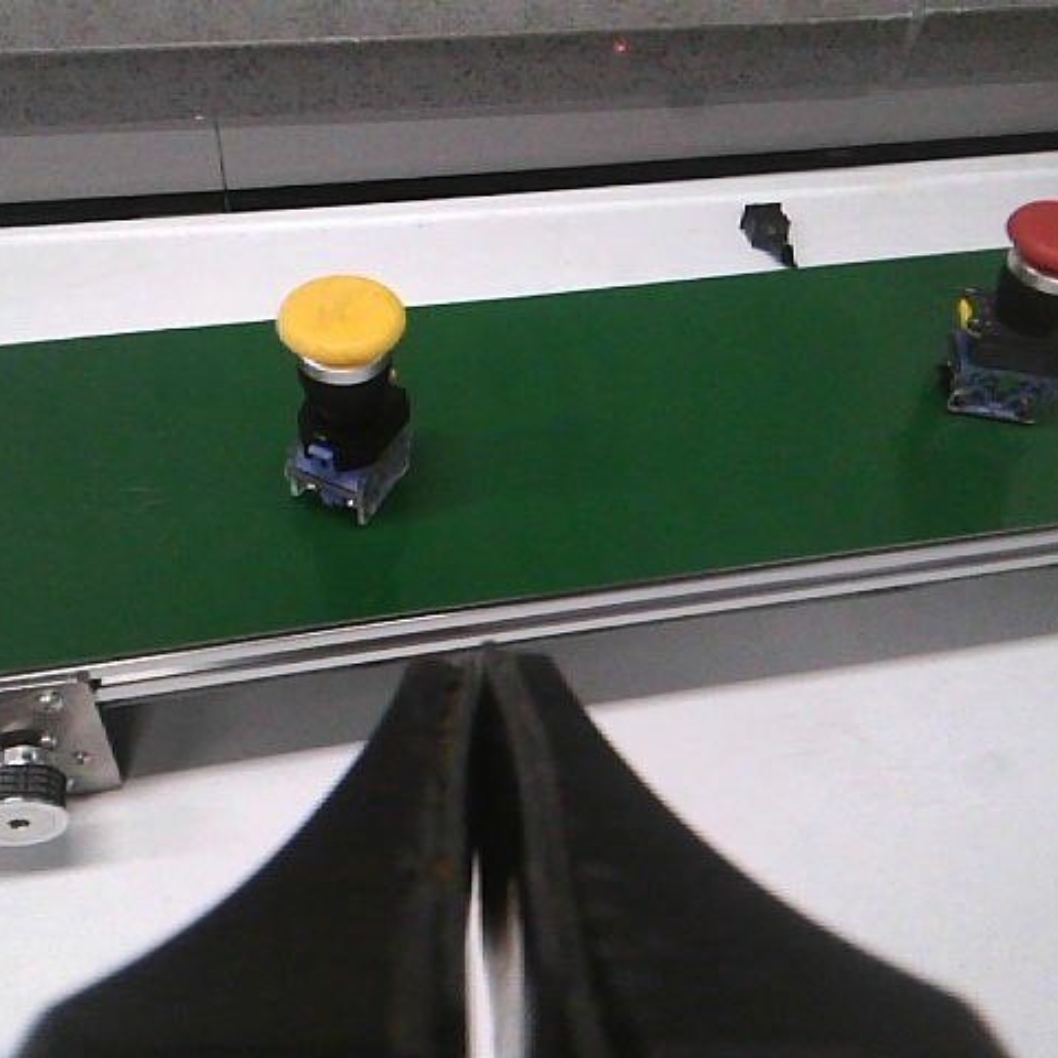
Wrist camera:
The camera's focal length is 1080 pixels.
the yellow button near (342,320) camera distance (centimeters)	31
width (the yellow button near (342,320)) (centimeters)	4
